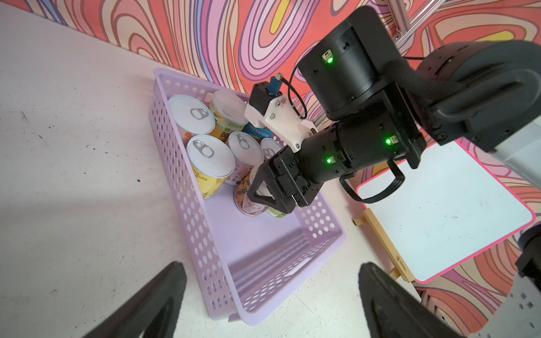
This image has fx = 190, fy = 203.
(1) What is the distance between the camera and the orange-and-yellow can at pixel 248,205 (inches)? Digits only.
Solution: 12.3
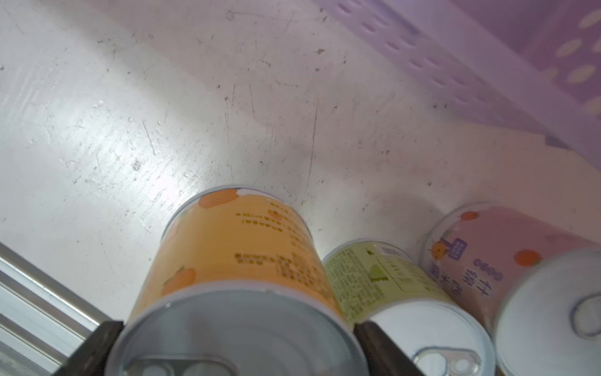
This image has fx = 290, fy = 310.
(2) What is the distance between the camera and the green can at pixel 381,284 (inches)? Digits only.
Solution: 6.4
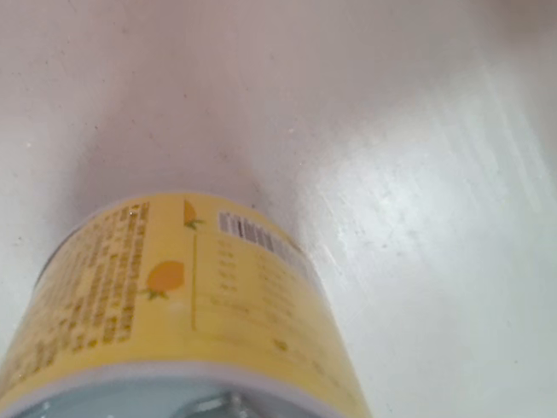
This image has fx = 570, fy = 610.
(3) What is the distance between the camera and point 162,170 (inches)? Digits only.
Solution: 6.2
